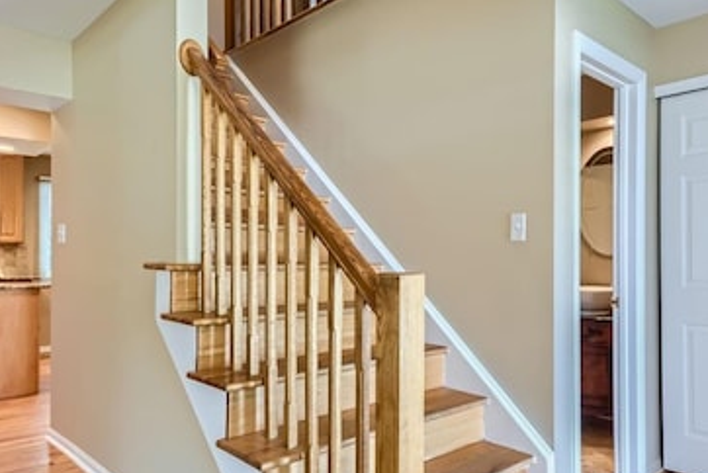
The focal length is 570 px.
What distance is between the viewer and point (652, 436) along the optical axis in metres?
2.68

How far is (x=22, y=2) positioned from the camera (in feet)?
9.27

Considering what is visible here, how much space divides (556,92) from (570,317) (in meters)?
0.88

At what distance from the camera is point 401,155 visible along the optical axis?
2.75 metres

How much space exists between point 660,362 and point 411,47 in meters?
2.00

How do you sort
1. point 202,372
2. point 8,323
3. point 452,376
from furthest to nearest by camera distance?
point 8,323
point 452,376
point 202,372

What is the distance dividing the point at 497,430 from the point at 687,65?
1985 mm

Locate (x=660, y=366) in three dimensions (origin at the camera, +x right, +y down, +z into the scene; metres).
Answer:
(1.56, 0.66, 2.75)

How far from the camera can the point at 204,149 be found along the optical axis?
7.45 feet

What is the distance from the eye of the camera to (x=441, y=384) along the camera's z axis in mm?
2500

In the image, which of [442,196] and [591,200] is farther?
[591,200]

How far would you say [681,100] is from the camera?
8.88 feet

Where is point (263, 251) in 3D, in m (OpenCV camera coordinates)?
(-0.40, 0.07, 2.61)

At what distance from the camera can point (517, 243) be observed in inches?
88.8

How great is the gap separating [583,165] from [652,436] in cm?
195

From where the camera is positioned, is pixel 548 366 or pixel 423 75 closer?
pixel 548 366

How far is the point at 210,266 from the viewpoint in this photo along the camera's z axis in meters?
2.22

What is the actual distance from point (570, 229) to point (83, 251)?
2420mm

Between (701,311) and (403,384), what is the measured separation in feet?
6.65

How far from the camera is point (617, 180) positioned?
2.67 metres

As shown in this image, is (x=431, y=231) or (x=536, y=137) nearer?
(x=536, y=137)

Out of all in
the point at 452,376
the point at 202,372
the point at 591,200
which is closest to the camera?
the point at 202,372

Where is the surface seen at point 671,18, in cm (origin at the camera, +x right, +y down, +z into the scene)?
(156, -106, 270)
